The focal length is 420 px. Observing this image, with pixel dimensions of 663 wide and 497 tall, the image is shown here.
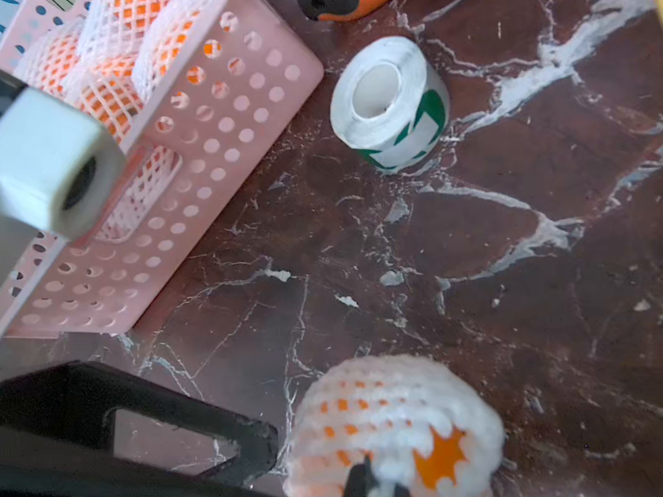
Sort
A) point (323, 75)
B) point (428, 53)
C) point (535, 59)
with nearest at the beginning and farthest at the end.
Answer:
point (535, 59), point (428, 53), point (323, 75)

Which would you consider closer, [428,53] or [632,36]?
[632,36]

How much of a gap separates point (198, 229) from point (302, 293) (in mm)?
99

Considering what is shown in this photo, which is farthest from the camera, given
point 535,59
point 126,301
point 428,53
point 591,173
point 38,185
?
point 126,301

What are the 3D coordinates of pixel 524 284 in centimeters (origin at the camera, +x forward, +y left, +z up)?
(16.4, -7.8, -1.4)

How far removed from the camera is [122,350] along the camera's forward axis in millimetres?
340

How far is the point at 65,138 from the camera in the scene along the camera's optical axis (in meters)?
0.12

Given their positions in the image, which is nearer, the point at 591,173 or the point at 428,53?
the point at 591,173

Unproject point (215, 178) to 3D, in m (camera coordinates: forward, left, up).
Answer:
(0.273, 0.071, 0.041)

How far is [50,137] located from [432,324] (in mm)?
148

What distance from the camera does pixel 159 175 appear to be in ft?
0.82

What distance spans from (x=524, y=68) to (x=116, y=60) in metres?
0.32

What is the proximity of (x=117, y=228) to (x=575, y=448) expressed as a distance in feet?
0.82

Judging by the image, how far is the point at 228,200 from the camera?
29.9cm

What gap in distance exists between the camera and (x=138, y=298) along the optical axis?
0.31 metres

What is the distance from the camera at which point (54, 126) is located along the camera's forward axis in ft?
0.39

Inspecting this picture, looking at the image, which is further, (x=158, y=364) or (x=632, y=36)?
(x=158, y=364)

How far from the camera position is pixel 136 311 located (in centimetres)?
32.3

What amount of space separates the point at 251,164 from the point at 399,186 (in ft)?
0.36

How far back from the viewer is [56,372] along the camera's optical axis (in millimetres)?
153

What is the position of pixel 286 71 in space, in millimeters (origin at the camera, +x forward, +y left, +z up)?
(246, 25, 94)

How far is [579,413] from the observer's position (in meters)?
0.14
